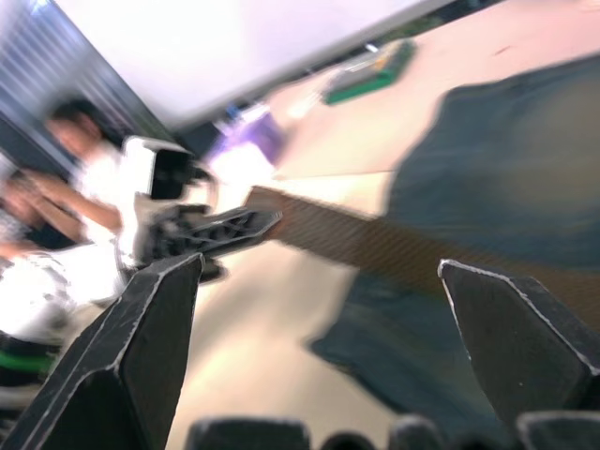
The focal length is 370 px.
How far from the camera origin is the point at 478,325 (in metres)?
0.088

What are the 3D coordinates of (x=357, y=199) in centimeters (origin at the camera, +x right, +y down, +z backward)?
(6.0, -2.6, -39.7)

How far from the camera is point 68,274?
0.293m

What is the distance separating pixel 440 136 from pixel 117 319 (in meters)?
0.368

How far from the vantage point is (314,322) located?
1.034 feet

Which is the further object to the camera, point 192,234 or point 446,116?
point 446,116

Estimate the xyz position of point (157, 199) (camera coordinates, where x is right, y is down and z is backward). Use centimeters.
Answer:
(-10.7, -1.8, -27.0)

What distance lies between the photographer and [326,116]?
603 mm

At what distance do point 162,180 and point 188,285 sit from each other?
196mm

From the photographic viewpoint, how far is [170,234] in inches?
10.50

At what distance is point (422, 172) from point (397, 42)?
1.204 ft

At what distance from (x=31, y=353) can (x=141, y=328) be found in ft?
1.003

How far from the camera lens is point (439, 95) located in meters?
0.443

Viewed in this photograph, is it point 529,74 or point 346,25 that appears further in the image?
point 346,25

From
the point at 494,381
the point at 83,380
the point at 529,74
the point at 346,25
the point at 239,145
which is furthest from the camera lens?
the point at 346,25

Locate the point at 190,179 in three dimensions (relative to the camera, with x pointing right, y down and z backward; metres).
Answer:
(-0.085, -0.034, -0.282)

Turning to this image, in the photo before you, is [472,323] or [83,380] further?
[472,323]

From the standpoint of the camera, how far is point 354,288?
30.6cm

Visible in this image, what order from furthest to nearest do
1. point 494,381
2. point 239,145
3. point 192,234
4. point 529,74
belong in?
point 239,145 → point 529,74 → point 192,234 → point 494,381

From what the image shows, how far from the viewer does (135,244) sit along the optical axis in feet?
0.907

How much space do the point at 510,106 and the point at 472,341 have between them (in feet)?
1.053

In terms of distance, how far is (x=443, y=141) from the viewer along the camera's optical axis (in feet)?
1.193
